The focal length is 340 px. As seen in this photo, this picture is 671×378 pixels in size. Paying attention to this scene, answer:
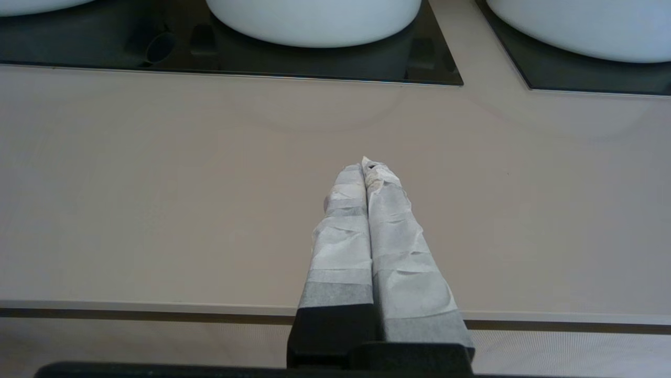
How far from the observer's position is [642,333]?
8.96 inches

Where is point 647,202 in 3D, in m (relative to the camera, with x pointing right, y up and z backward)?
(0.280, -0.010, -0.299)

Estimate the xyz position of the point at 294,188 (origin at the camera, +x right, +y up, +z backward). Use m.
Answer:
(-0.036, 0.003, -0.291)

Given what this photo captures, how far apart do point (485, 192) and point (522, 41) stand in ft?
0.970

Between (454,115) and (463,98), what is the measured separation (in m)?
0.034

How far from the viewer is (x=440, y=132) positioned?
34.5 cm

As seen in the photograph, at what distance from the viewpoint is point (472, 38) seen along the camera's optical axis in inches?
18.42

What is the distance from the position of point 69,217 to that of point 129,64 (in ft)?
0.707

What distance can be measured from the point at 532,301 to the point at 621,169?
0.625ft

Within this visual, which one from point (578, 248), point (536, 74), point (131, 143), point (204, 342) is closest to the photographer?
point (204, 342)

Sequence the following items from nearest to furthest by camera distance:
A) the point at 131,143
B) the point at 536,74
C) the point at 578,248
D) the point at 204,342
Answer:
the point at 204,342 → the point at 578,248 → the point at 131,143 → the point at 536,74

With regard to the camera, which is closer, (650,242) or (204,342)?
(204,342)

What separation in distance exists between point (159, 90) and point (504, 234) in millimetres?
372

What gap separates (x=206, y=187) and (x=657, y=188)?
16.14 inches

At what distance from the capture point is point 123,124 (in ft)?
1.087

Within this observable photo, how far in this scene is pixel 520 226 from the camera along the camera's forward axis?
0.277 meters

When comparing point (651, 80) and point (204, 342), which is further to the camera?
point (651, 80)

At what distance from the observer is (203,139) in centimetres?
32.3

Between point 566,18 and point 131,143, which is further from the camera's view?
point 566,18

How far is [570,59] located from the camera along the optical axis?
1.438 feet

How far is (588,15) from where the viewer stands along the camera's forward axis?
406mm

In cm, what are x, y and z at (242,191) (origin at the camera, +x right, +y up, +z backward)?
(-8.0, 0.0, -28.7)

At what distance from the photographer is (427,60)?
425 mm
